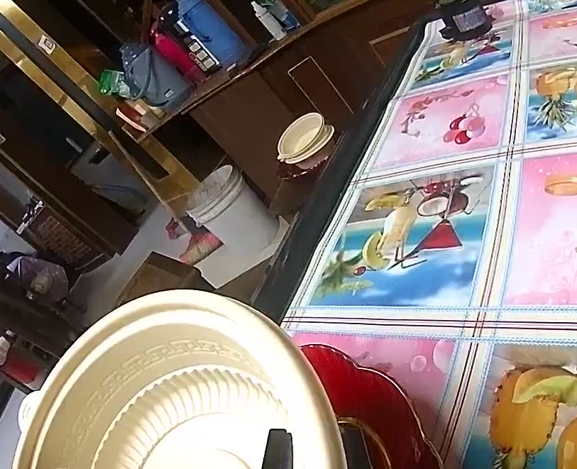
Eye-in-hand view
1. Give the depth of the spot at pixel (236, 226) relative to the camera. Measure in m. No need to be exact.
1.9 m
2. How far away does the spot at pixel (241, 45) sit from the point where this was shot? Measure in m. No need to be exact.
1.5 m
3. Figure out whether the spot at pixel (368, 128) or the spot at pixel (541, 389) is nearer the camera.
the spot at pixel (541, 389)
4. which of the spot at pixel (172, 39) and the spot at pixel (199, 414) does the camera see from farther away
the spot at pixel (172, 39)
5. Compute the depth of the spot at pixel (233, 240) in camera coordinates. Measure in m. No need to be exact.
2.0 m
